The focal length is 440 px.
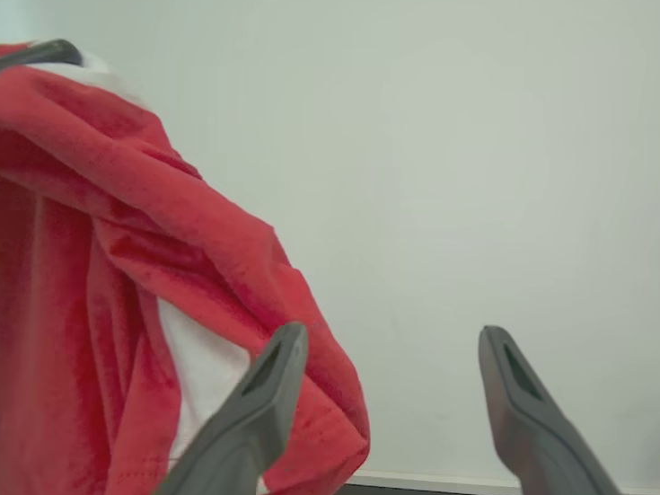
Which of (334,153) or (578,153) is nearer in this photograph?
(578,153)

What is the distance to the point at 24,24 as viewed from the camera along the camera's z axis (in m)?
0.908

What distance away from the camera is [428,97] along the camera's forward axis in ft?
2.010

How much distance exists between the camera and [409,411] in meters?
0.727

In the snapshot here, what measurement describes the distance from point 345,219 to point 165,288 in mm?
561

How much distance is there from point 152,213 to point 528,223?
21.33 inches

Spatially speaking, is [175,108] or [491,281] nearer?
[491,281]

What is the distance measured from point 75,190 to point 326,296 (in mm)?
605

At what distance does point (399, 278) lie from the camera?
683 mm

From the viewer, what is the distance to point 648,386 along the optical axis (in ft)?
1.784

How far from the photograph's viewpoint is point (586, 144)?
532mm

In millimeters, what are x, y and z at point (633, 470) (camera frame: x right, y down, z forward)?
(463, 339, 573)

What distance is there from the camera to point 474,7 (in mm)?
566

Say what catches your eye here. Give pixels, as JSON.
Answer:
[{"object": "hanging garment", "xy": [95, 310]}]

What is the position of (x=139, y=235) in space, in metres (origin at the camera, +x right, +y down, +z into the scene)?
(-0.063, -0.003, 0.158)

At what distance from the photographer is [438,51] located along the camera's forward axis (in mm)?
596

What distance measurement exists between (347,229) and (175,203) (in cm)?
56.8
